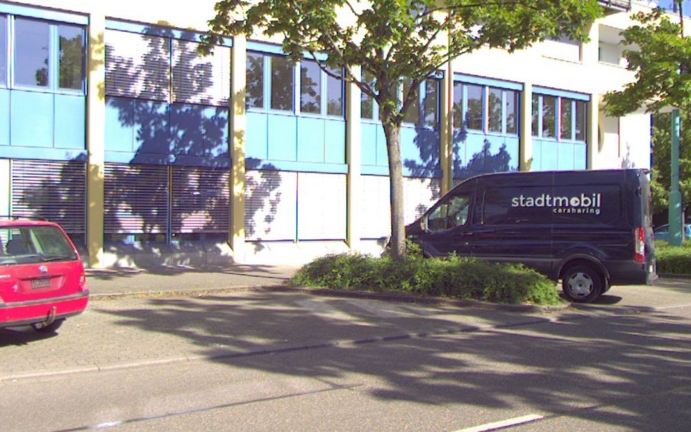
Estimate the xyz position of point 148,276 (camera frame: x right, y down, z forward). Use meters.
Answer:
(-4.08, 1.21, 13.83)

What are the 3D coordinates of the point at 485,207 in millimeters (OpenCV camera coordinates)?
(2819, -169, 14246)

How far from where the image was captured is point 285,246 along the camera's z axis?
64.8ft

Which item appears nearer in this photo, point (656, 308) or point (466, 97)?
point (656, 308)

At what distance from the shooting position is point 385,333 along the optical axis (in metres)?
9.33

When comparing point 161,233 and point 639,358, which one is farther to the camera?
point 161,233

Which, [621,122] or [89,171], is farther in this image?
[621,122]

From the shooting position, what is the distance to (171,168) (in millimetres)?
17695

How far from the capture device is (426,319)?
1042cm

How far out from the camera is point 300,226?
66.4 feet

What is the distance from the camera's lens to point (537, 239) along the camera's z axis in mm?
13735

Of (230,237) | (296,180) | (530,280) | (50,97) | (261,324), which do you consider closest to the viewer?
(261,324)

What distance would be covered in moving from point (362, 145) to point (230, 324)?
42.7 feet

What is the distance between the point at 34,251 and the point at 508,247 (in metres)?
9.34

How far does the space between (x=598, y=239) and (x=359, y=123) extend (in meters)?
9.89

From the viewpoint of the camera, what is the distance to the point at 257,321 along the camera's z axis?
9703mm

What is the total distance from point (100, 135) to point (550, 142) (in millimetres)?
17636

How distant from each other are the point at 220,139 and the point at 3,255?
11.4m

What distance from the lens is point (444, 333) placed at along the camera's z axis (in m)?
9.50

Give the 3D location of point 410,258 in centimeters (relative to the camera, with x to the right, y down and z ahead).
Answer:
(123, 78, 1340)

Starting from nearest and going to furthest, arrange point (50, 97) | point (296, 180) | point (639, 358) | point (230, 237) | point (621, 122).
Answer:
point (639, 358) → point (50, 97) → point (230, 237) → point (296, 180) → point (621, 122)

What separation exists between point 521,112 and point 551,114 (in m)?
2.05

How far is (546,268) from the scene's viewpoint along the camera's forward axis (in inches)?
540
